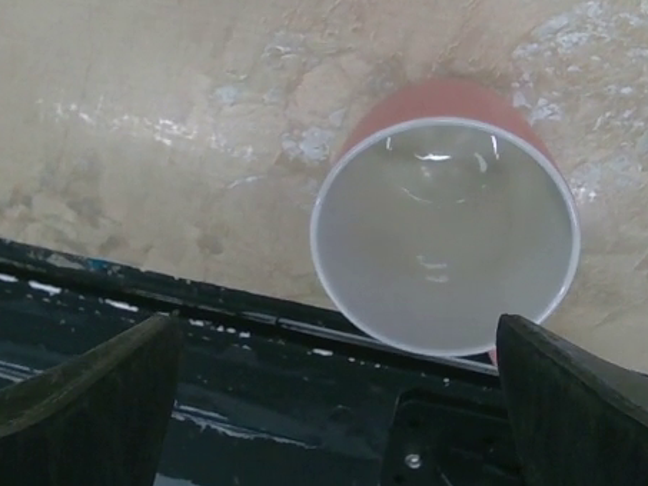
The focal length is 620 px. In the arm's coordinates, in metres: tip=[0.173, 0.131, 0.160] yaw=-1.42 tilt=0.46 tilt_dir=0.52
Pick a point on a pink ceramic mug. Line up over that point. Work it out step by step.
Pink ceramic mug: pixel (444, 215)
Spot straight below the gripper: (376, 208)
Offset right in the image ≈ 0.024 m
Offset up in the image ≈ -0.027 m
Image right, in the arm's axes = (cos(yaw), sin(yaw)) = (cos(-1.42), sin(-1.42)) = (0.150, -0.989)
Image up, in the arm's axes = (-sin(yaw), cos(yaw)) = (0.989, 0.150)
Move = offset right × image right + offset up × image up = 0.024 × (0.150, -0.989) + (-0.027) × (0.989, 0.150) = (-0.023, -0.028) m
Goal = tip + move = (0.173, 0.131) + (-0.023, -0.028) = (0.150, 0.103) m
Length of the move = √((-0.023)² + (-0.028)²) = 0.036 m
Lined up to begin with (within 0.02 m)? 0.036 ≥ 0.02, so no
